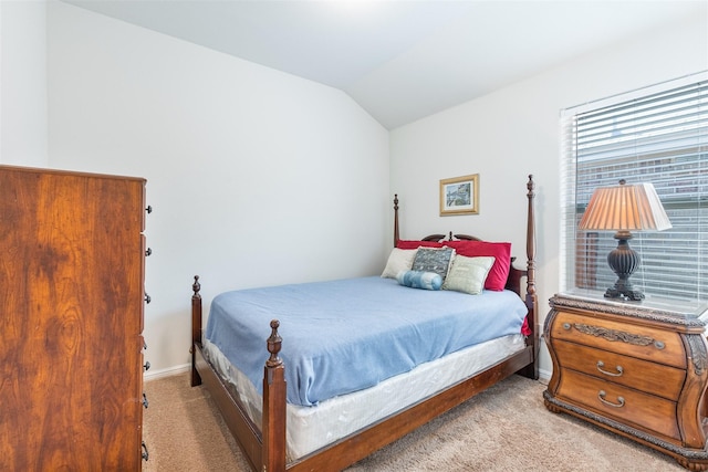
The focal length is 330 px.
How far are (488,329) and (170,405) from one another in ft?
7.27

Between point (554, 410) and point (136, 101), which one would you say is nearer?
point (554, 410)

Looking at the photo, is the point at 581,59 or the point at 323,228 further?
the point at 323,228

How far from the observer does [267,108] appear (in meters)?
3.26

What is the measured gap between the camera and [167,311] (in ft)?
9.03

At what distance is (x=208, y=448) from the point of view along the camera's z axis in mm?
1775

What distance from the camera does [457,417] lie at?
2.08 m

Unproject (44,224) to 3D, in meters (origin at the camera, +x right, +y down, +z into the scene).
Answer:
(-0.95, -0.03, 1.00)

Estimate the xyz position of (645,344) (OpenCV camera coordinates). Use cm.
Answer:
(158, 59, 177)

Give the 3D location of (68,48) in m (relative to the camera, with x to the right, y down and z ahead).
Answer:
(-2.09, -1.37, 2.38)

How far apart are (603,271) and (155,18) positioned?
155 inches

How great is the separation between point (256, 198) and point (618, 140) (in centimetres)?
301

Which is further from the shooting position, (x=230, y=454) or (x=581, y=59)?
(x=581, y=59)

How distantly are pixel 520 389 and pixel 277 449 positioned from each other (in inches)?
78.5

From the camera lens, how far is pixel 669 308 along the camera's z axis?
1.78m

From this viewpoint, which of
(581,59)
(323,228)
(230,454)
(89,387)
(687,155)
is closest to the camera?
(89,387)

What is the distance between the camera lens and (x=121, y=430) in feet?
3.65

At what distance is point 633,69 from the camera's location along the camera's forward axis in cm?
224

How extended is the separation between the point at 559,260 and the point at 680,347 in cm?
103

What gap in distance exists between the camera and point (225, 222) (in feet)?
9.84

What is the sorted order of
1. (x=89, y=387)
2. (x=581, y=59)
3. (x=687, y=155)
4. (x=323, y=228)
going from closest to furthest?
(x=89, y=387) < (x=687, y=155) < (x=581, y=59) < (x=323, y=228)

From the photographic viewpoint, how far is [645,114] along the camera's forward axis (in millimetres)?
2244

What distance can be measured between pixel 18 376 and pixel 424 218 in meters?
3.37
